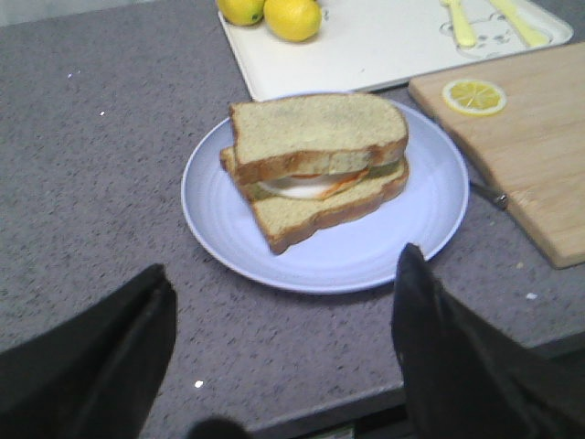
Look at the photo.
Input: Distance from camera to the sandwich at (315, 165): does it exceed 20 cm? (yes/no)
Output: Yes
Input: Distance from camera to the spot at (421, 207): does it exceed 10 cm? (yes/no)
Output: Yes
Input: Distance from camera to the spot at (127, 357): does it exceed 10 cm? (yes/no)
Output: No
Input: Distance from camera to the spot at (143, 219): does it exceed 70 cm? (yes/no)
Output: No
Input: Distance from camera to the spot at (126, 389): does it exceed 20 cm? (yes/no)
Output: No
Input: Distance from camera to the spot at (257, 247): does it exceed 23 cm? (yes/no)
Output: Yes
